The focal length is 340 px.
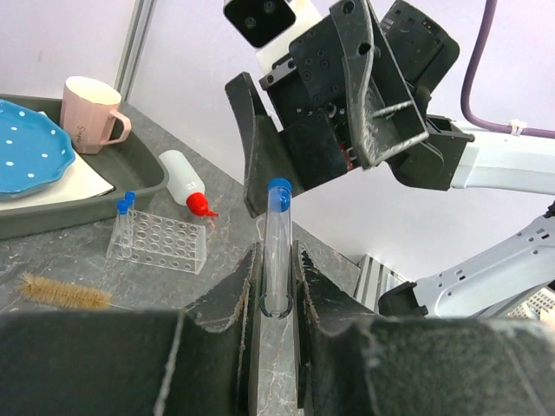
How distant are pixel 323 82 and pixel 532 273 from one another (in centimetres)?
34.9

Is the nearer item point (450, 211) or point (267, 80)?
point (267, 80)

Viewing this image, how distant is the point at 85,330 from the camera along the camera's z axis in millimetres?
34

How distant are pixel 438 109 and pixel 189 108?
0.547m

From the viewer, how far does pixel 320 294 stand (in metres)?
0.090

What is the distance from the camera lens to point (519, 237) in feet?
1.348

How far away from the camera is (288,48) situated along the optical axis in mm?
247

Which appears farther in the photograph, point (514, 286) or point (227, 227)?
point (227, 227)

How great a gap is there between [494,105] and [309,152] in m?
0.547

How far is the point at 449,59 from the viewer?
283 mm

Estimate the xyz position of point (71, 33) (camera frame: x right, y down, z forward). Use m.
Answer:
(-0.405, -0.338, 0.646)

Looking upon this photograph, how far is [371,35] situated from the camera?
0.627ft

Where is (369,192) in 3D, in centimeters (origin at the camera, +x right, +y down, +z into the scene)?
(19.3, -3.6, 75.2)

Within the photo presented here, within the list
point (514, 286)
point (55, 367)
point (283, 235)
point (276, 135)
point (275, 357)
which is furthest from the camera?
point (275, 357)

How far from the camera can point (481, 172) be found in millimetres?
329

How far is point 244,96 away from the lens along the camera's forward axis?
241mm

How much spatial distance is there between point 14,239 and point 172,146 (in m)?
0.404
